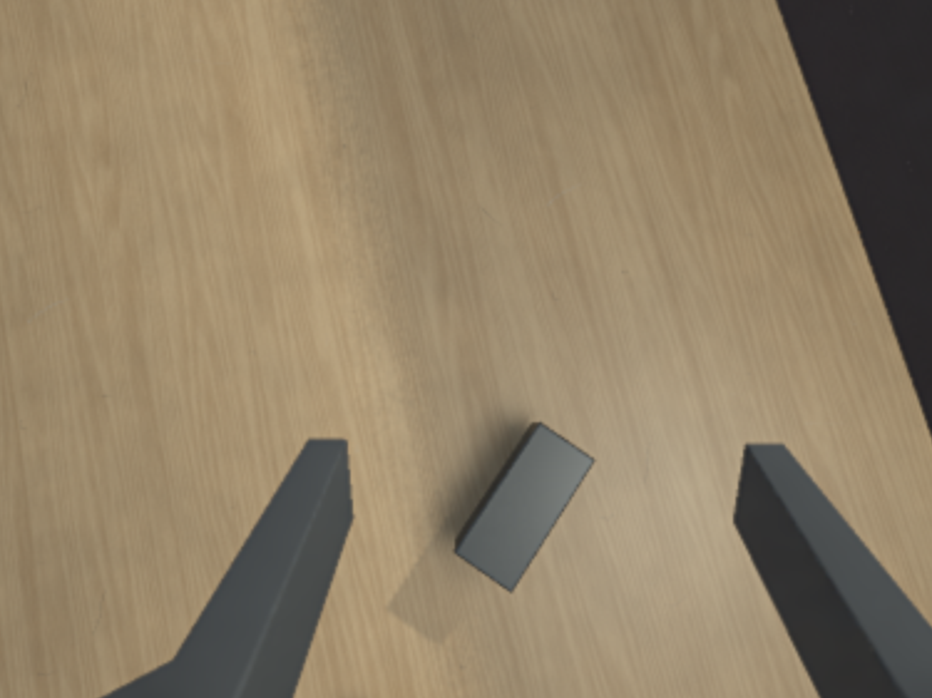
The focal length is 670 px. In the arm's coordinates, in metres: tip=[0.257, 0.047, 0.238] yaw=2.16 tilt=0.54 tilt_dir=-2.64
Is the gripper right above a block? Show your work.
Block: at (523, 505)
Spot straight below the gripper: (485, 446)
Offset right in the image ≈ 0.018 m
Offset up in the image ≈ -0.029 m
Image right, in the arm's axes = (cos(yaw), sin(yaw)) = (cos(2.16), sin(2.16)) = (-0.556, 0.831)
Image up, in the arm's axes = (-sin(yaw), cos(yaw)) = (-0.831, -0.556)
Move = offset right × image right + offset up × image up = 0.018 × (-0.556, 0.831) + (-0.029) × (-0.831, -0.556) = (0.014, 0.031) m
Target = tip + move = (0.257, 0.047) + (0.014, 0.031) = (0.271, 0.078) m
Length of the move = √(0.014² + 0.031²) = 0.034 m
Lined up (within 0.02 m)? 0.034 ≥ 0.02, so no
